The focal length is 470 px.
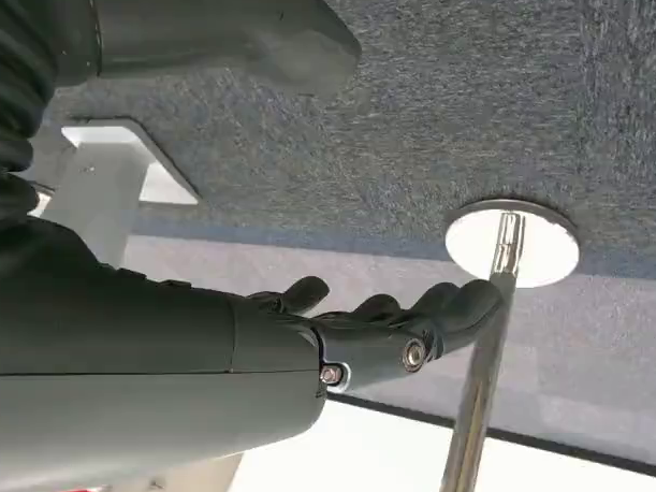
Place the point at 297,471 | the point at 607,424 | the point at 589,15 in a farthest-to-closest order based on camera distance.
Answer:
the point at 297,471 > the point at 607,424 > the point at 589,15

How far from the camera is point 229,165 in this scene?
3.863ft

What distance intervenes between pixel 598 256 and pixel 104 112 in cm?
120.6

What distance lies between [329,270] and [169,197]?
51.1 centimetres

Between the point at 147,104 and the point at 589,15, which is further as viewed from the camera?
the point at 147,104

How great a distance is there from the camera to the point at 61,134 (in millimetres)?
1314

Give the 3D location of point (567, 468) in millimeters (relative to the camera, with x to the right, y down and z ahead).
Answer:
(1149, 1072, 2114)

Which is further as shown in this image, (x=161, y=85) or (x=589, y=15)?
(x=161, y=85)

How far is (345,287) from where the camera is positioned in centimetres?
153.8

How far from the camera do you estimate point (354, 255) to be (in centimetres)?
133.9

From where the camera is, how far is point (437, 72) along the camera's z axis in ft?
2.498

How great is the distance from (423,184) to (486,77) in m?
0.299

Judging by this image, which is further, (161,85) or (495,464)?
(495,464)

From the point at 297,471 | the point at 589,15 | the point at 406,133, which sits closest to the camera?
the point at 589,15

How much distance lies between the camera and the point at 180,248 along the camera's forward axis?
1.678m

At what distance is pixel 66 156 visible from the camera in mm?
1412

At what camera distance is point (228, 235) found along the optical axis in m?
1.495

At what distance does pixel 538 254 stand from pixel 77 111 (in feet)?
3.797

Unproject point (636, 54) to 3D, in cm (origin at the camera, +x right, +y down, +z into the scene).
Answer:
(44.1, -27.6, 62.3)

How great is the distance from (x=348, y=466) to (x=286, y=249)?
1.546 m

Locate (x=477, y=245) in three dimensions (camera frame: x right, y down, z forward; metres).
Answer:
(0.349, -0.001, 1.057)

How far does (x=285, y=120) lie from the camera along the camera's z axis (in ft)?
3.205

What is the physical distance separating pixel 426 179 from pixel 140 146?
71.1 centimetres
